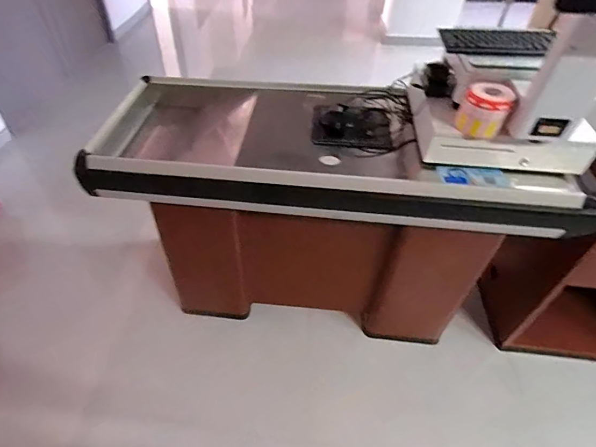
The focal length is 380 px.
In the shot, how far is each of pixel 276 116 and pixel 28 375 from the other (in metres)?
1.606

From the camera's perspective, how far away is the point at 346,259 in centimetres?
145.3

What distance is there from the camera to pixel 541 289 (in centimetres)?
131.7

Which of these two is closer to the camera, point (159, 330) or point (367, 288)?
point (367, 288)

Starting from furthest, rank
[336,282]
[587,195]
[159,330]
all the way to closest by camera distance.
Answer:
[159,330] → [336,282] → [587,195]

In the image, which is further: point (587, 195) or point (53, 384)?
point (53, 384)

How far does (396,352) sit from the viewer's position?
62.87 inches

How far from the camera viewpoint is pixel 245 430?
4.905ft

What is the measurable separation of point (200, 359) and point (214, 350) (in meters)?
0.074

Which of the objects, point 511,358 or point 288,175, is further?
point 511,358

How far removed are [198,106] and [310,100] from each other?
439mm

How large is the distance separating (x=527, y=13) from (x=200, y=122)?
76.73 inches

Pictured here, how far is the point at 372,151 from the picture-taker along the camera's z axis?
1.143 m

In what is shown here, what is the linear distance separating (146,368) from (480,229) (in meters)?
1.427

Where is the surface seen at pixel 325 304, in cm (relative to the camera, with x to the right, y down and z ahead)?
(10.7, 32.9, 155.2)

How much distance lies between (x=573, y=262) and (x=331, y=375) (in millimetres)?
928

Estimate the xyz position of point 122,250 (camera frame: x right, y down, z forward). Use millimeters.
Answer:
(-943, 146, 1947)

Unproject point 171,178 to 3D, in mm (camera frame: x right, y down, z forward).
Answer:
(-350, -123, 1009)

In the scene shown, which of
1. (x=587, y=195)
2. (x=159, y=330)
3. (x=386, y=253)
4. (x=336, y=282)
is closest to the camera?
(x=587, y=195)

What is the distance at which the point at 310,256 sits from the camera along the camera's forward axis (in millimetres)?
1496

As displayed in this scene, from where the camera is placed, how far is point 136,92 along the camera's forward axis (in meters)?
1.342

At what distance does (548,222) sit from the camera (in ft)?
3.365

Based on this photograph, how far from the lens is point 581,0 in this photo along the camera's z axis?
672 millimetres
